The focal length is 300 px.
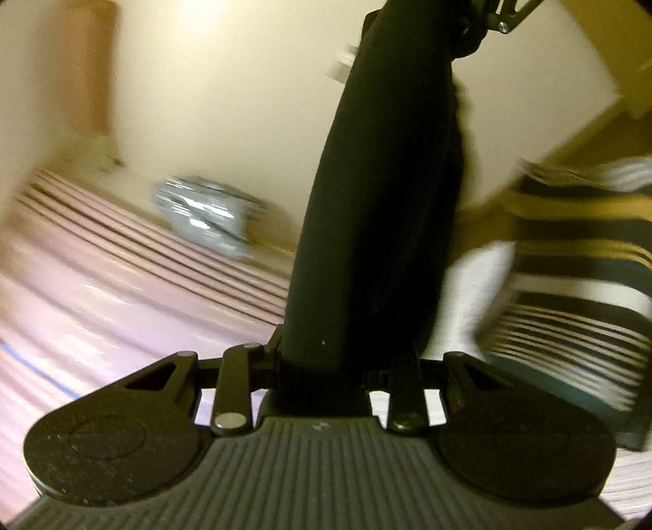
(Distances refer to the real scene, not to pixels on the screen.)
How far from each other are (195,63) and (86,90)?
28.91 inches

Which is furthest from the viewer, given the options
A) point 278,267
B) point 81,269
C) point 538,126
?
point 278,267

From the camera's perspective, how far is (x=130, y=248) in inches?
56.18

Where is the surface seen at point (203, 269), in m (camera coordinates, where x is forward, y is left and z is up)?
(1.576, 0.644, -0.034)

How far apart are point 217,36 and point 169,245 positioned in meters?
1.096

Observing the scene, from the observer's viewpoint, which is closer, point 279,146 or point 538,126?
point 538,126

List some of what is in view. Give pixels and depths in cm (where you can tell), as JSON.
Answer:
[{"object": "silver bag", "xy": [203, 215], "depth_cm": 148.0}, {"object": "black garment", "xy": [378, 203]}]

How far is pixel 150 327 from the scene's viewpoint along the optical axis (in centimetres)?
134.7

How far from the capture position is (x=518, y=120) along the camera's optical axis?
972 millimetres

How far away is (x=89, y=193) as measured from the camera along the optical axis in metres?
1.394

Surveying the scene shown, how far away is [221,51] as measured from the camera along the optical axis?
99.8 centimetres

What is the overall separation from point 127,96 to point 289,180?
1.035 m

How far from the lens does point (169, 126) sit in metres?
1.358

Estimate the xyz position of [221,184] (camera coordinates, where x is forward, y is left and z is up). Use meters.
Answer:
(1.659, 0.578, 0.455)

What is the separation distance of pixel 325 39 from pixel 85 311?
65.00 inches

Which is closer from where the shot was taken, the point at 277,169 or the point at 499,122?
the point at 499,122

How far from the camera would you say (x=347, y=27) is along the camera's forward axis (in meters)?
0.862

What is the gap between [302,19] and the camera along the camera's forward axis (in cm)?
85.8
